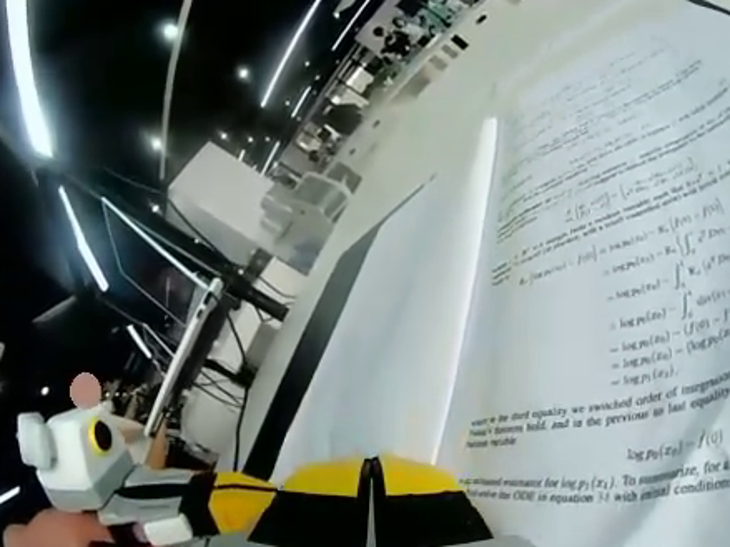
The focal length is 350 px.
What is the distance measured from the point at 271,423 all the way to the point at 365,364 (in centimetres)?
16.8

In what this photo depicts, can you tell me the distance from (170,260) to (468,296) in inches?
18.79

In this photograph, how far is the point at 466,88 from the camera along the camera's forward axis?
1.486 feet

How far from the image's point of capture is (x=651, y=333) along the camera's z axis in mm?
65

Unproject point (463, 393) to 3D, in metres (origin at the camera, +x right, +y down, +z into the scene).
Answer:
(0.035, 0.042, 0.116)

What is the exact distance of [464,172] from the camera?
246 mm

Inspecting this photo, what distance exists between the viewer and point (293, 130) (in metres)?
4.883

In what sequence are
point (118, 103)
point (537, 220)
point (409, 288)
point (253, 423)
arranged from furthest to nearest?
point (118, 103), point (253, 423), point (409, 288), point (537, 220)

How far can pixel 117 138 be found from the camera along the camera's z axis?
111.28 inches

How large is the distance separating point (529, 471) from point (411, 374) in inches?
3.29

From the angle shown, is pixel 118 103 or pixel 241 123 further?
pixel 241 123

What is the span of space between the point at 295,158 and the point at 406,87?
267.2 centimetres

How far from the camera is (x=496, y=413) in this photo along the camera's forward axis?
0.317 ft

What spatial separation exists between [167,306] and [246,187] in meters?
4.107

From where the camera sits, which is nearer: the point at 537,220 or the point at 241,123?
the point at 537,220

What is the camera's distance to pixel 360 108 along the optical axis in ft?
14.810

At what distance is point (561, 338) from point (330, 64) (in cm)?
567.5

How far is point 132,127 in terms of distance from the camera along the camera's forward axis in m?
2.913

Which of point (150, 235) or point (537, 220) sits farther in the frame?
point (150, 235)

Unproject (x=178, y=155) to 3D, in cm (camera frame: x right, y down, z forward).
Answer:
(-252.2, -167.1, 414.4)

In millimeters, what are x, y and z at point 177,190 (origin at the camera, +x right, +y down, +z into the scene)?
(-2460, -1147, 4084)

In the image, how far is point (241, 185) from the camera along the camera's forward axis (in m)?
4.431

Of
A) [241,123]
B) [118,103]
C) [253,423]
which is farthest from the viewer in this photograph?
[241,123]
